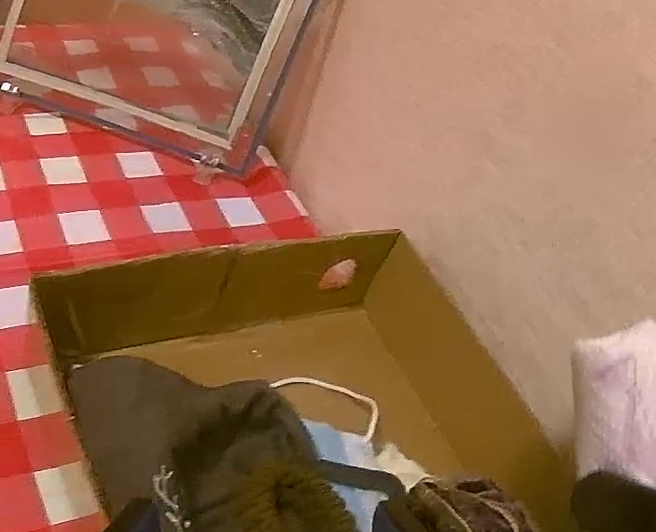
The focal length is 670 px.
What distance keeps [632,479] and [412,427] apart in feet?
0.658

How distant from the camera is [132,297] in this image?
0.303 meters

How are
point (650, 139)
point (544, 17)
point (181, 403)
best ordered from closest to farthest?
point (181, 403)
point (650, 139)
point (544, 17)

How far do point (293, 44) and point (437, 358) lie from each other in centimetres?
22.1

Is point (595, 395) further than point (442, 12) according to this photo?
No

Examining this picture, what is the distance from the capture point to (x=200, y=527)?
0.661ft

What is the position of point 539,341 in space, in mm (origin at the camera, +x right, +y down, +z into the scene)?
(109, 36, 329)

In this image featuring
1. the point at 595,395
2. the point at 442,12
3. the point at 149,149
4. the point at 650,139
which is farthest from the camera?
the point at 149,149

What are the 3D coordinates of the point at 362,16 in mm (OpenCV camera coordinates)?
(25, -169, 428)

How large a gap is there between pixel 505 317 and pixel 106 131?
11.78 inches

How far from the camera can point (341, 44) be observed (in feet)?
1.468

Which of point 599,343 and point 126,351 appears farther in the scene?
point 126,351

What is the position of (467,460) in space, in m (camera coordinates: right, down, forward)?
(0.078, 0.105, 0.352)

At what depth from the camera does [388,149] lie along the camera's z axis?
41.7 centimetres

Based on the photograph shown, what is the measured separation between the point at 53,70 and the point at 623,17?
36.4 cm

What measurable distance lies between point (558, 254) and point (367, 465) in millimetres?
139

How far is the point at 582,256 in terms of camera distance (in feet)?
1.002

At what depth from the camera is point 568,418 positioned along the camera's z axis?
31.4 cm

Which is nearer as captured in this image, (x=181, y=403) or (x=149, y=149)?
(x=181, y=403)

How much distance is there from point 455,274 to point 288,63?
17.8 centimetres

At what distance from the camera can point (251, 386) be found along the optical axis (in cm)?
25.8

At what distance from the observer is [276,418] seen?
258 millimetres

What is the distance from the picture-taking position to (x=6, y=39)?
0.417 metres
